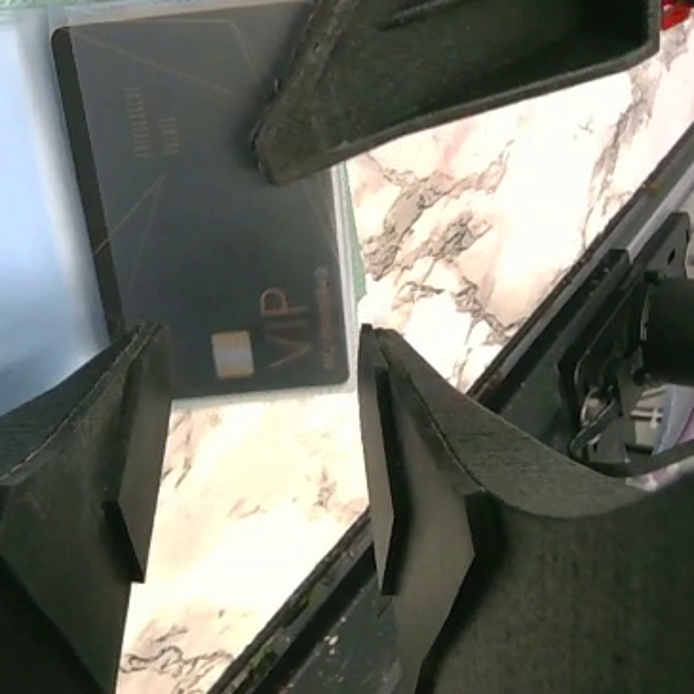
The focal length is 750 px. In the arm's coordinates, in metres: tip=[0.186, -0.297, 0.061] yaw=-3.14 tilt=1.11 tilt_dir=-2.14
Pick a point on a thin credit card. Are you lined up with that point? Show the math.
Thin credit card: pixel (212, 251)
Spot straight below the gripper: (186, 334)
Error right in the image ≈ 0.002 m
Error up in the image ≈ 0.019 m
Image right, in the arm's axes = (cos(yaw), sin(yaw)) = (cos(-3.14), sin(-3.14)) = (-1.000, -0.002)
Image up, in the arm's axes = (-sin(yaw), cos(yaw)) = (0.002, -1.000)
Move = error right × image right + error up × image up = 0.002 × (-1.000, -0.002) + 0.019 × (0.002, -1.000) = (-0.002, -0.019) m
New position = tip + move = (0.186, -0.297) + (-0.002, -0.019) = (0.184, -0.316) m
Distance to move = √((-0.002)² + (-0.019)²) = 0.019 m
Lined up (within 0.02 m)? 0.019 < 0.02, so yes
